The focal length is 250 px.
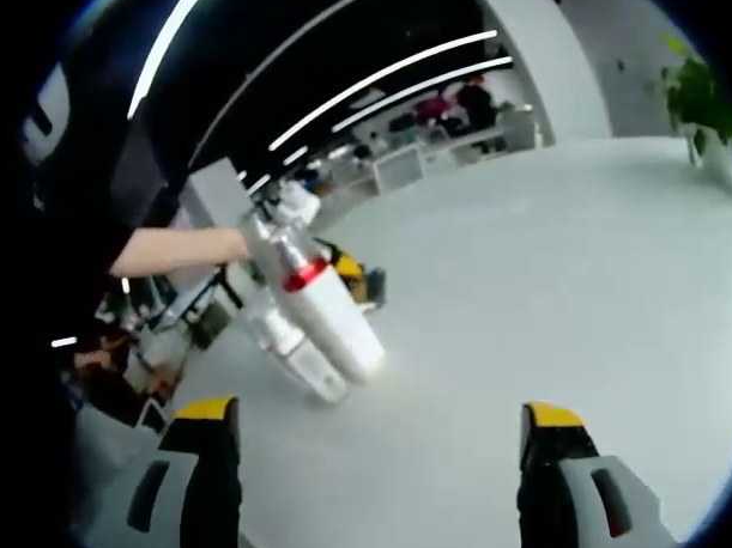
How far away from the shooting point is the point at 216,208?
389.0cm

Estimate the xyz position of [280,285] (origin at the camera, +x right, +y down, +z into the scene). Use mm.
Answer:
(-75, 9, 215)

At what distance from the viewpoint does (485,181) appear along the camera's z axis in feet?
2.023

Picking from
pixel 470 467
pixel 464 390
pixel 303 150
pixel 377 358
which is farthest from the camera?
pixel 303 150

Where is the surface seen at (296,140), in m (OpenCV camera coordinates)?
(-1.504, -2.874, 4.786)

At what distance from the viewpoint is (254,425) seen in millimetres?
248

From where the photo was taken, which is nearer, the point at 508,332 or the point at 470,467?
the point at 470,467

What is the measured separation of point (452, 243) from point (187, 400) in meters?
0.604

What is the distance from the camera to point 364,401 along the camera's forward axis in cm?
21.6

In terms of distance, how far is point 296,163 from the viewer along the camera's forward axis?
5.014 metres

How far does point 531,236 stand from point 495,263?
0.079 metres

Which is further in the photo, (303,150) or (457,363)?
(303,150)

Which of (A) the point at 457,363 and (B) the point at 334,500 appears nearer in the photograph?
(B) the point at 334,500

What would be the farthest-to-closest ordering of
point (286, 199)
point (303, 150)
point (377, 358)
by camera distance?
point (303, 150) → point (286, 199) → point (377, 358)

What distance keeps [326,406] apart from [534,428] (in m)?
0.212

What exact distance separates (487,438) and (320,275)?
173mm

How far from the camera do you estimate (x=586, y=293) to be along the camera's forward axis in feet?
0.579

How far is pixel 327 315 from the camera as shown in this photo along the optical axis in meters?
0.202

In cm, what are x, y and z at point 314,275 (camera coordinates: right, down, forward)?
(-4.0, 0.1, 19.5)

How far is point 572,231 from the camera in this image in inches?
10.24

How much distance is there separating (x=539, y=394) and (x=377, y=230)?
1.898 ft

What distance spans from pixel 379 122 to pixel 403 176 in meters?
3.485

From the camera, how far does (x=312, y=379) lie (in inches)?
8.07
